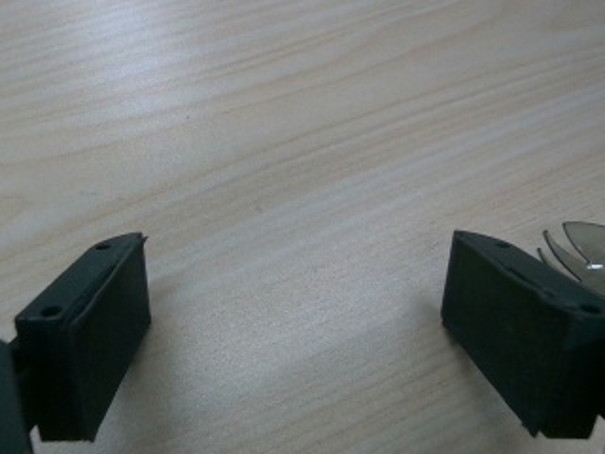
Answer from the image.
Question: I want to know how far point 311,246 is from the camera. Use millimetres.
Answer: It's about 117mm away.

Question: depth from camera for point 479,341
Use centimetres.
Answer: Maybe 8.3cm.

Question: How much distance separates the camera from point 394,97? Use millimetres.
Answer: Close to 149mm.

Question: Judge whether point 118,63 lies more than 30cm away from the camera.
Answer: no

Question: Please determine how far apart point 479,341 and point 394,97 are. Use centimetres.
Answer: About 9.5cm.

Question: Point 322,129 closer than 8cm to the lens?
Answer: no

